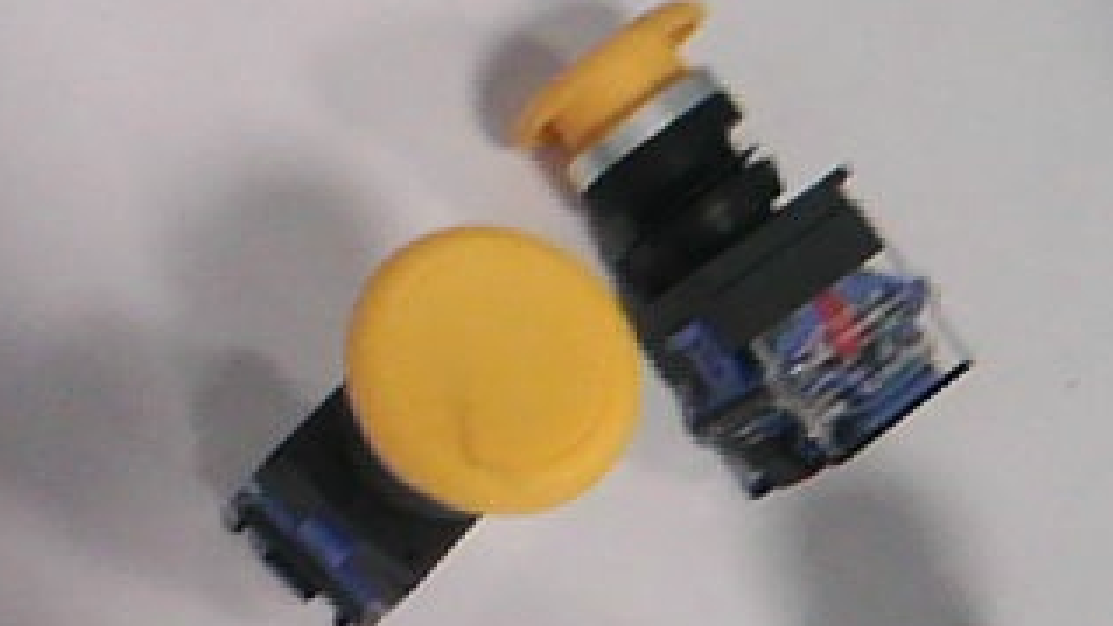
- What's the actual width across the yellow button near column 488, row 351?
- 38 mm
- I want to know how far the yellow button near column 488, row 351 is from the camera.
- 217 mm
